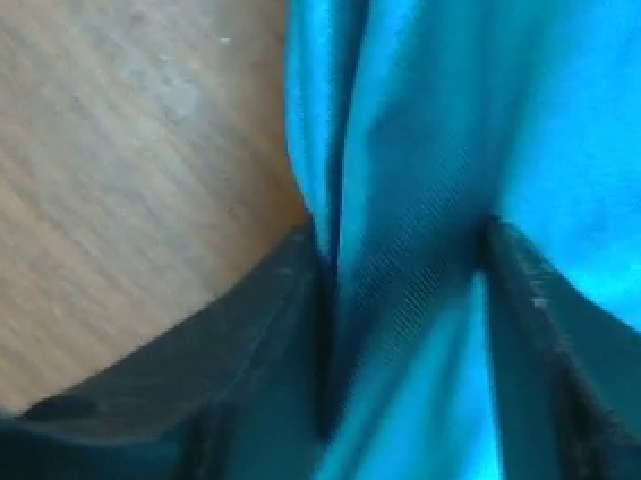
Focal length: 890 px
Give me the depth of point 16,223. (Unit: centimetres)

16

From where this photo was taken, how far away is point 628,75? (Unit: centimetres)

14

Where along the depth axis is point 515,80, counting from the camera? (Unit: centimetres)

13

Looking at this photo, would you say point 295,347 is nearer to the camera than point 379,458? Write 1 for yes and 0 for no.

1

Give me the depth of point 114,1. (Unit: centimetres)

14

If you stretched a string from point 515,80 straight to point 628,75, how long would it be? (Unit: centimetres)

2

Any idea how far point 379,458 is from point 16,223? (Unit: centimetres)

7

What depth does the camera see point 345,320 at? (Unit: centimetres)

15

